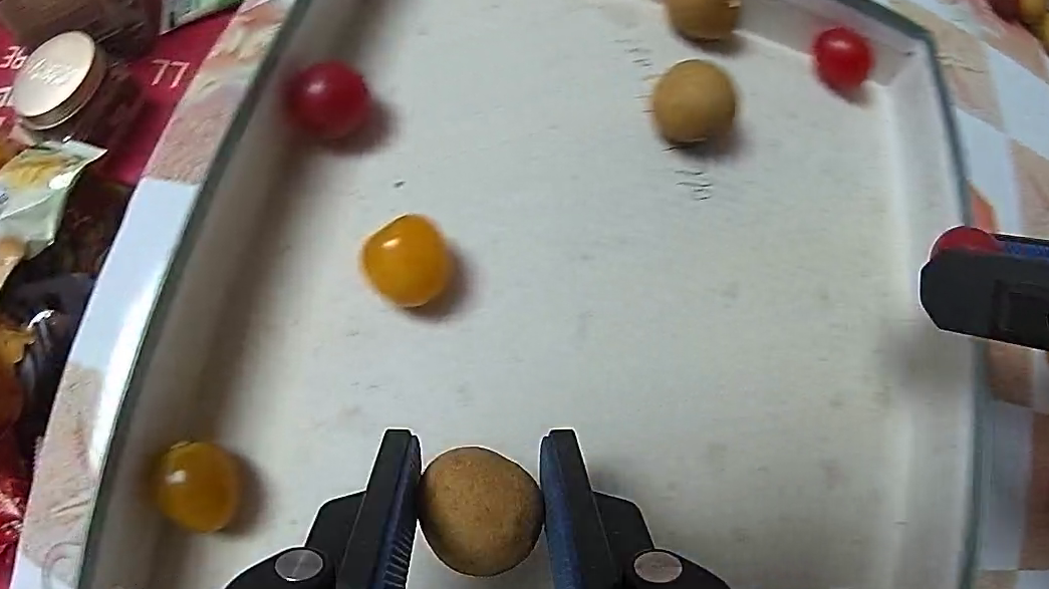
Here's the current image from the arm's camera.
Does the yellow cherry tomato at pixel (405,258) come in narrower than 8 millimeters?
nope
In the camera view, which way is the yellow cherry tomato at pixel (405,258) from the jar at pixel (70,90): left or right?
right
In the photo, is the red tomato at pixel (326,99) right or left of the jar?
right
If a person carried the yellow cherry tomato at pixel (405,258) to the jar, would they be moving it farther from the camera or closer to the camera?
farther
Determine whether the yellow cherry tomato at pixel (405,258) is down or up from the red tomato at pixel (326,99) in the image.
down
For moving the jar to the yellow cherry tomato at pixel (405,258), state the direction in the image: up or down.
down
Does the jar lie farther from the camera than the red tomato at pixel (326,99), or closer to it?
farther
